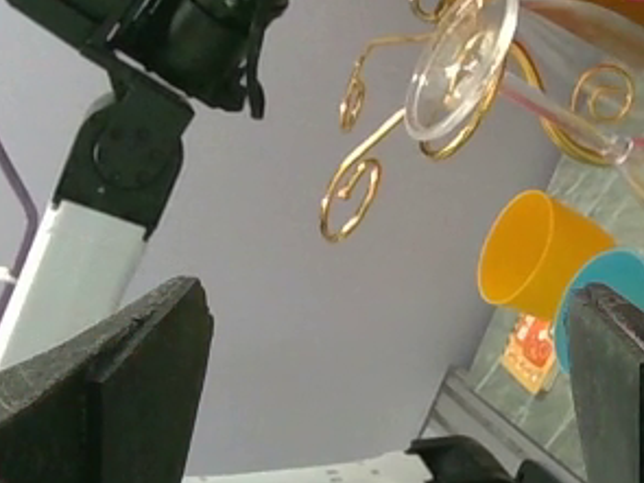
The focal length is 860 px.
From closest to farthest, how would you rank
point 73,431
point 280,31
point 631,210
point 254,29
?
1. point 73,431
2. point 254,29
3. point 631,210
4. point 280,31

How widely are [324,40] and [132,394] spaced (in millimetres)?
745

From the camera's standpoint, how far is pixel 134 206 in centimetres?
49.8

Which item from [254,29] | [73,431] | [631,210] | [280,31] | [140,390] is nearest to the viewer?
[73,431]

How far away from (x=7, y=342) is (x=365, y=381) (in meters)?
0.471

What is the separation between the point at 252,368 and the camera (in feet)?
2.864

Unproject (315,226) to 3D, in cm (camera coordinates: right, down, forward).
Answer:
(-0.5, -1.6, 86.1)

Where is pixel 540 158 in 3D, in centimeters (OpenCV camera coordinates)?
(23.5, -8.9, 90.5)

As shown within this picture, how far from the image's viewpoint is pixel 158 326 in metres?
0.126

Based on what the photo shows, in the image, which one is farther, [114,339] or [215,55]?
[215,55]

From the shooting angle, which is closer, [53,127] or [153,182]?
[153,182]

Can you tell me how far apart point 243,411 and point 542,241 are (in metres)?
0.395

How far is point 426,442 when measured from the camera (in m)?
0.628

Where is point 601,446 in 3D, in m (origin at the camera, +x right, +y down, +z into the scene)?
(0.039, 0.029, 0.119)

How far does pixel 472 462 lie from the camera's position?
604 mm

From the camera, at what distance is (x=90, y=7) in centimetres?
46.4

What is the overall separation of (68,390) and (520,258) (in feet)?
1.807

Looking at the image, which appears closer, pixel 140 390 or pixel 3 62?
pixel 140 390

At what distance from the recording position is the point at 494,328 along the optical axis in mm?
886

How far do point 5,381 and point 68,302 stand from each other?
1.348 ft

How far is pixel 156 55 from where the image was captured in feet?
1.576

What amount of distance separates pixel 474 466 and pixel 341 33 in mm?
435

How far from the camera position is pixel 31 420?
9.0cm
